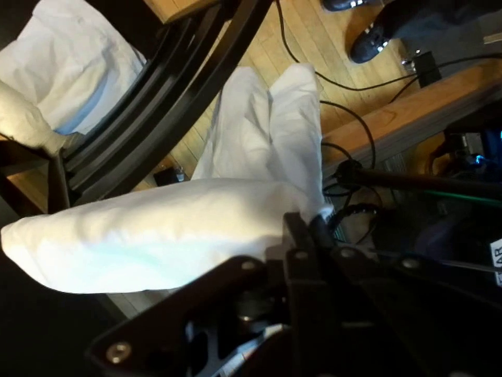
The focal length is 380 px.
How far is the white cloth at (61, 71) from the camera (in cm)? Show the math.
Physical size ≈ 22.9 cm
Endpoints: (33, 103), (106, 20)
Apparent size = √((106 - 33)² + (103 - 20)²) = 111 px
Distance from the camera = focal length × physical size / apparent size = 380 × 22.9 / 111 = 78.4 cm
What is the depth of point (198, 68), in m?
0.547
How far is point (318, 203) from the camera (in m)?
0.173
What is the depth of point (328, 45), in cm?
154.0
